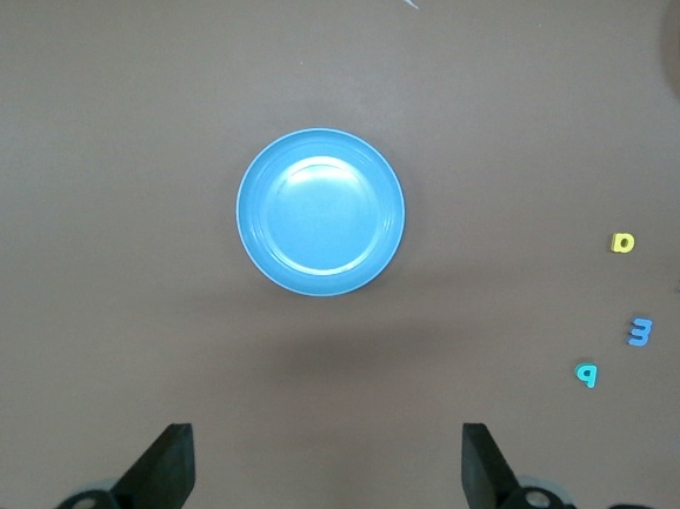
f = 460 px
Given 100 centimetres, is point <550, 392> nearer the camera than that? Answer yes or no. yes
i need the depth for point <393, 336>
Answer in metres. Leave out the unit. 0.584
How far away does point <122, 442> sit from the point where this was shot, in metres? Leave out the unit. 0.611
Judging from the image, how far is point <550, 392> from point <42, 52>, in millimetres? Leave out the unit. 751
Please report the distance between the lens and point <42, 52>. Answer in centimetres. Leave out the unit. 53.7
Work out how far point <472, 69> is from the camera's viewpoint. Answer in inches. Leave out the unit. 21.0
